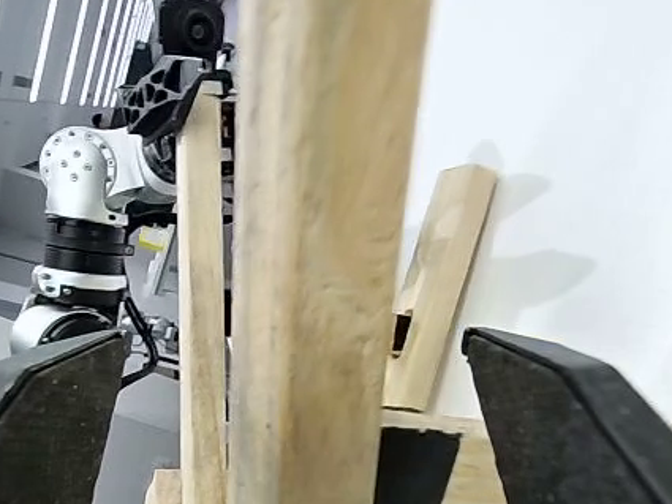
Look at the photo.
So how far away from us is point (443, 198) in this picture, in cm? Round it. 28 centimetres.
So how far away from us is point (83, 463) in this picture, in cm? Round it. 7 centimetres.
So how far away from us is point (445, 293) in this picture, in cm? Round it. 27 centimetres.
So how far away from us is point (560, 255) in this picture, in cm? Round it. 22 centimetres.
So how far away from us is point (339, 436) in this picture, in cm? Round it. 7 centimetres.
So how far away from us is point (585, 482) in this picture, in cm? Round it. 6 centimetres.
